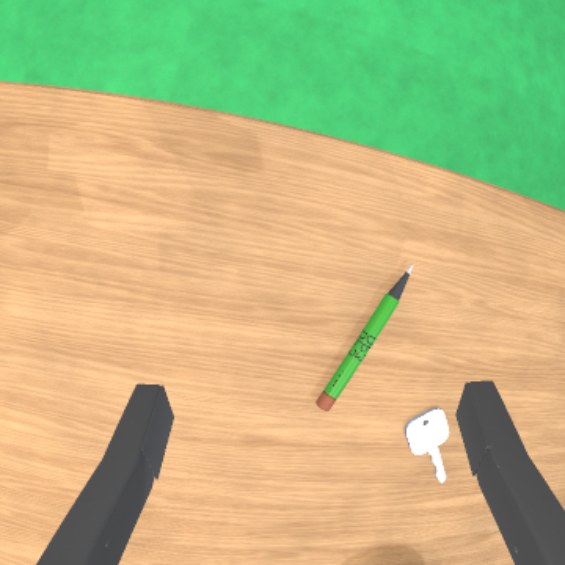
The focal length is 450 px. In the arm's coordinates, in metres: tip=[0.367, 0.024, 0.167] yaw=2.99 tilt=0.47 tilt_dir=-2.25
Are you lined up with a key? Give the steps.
Key: pixel (429, 437)
Where the gripper would land: (261, 313)
Offset right in the picture: about 0.100 m
Offset up in the picture: about -0.088 m
Picture right, in the arm's axes = (cos(yaw), sin(yaw)) = (cos(2.99), sin(2.99)) = (-0.989, 0.151)
Picture up, in the arm's axes = (-sin(yaw), cos(yaw)) = (-0.151, -0.989)
Move = offset right * picture right + offset up * picture up = 0.100 * (-0.989, 0.151) + (-0.088) * (-0.151, -0.989) = (-0.086, 0.102) m
Goal = tip + move = (0.367, 0.024) + (-0.086, 0.102) = (0.281, 0.126) m
Length of the move = sqrt((-0.086)^2 + 0.102^2) = 0.133 m
Lined up (within 0.02 m)? 0.133 >= 0.02, so no
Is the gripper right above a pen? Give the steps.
Pen: pixel (363, 344)
Where the gripper would land: (261, 313)
Offset right in the picture: about 0.052 m
Offset up in the picture: about -0.019 m
Picture right, in the arm's axes = (cos(yaw), sin(yaw)) = (cos(2.99), sin(2.99)) = (-0.989, 0.151)
Picture up, in the arm's axes = (-sin(yaw), cos(yaw)) = (-0.151, -0.989)
Move = offset right * picture right + offset up * picture up = 0.052 * (-0.989, 0.151) + (-0.019) * (-0.151, -0.989) = (-0.049, 0.027) m
Goal = tip + move = (0.367, 0.024) + (-0.049, 0.027) = (0.318, 0.051) m
Length of the move = sqrt((-0.049)^2 + 0.027^2) = 0.056 m
Lined up (within 0.02 m)? 0.056 >= 0.02, so no
